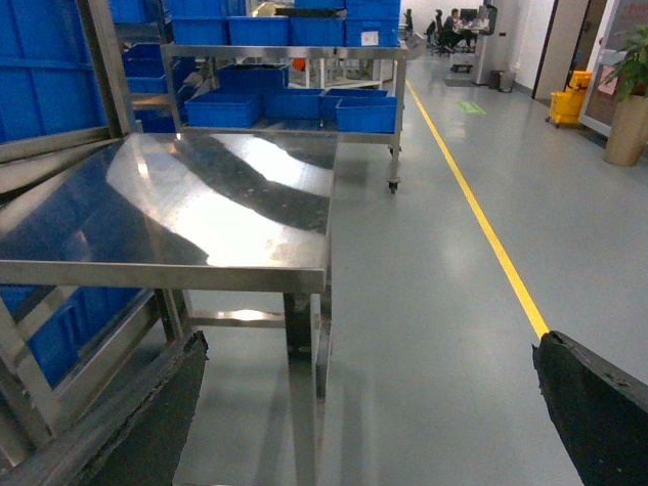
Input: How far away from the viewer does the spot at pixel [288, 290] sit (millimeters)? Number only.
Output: 525
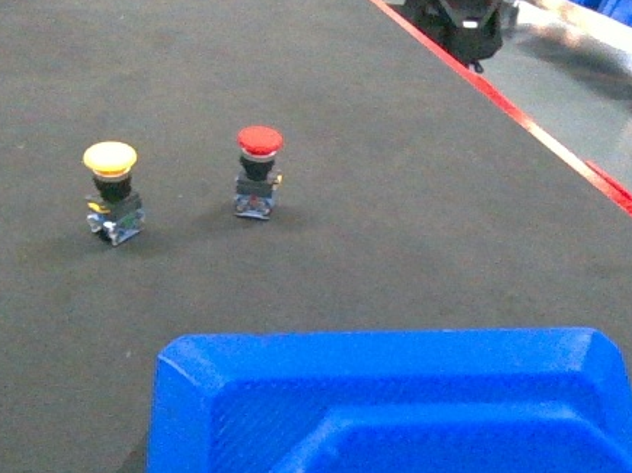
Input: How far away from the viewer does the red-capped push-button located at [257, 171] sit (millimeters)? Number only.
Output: 512
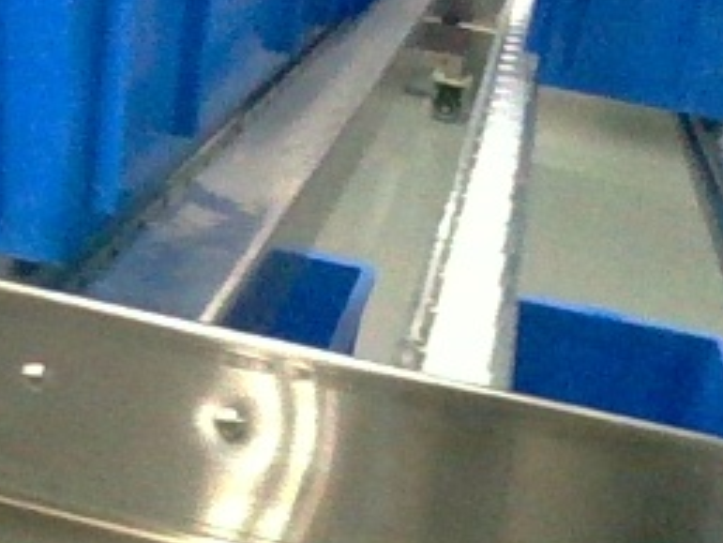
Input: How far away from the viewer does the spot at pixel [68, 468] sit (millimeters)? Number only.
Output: 324
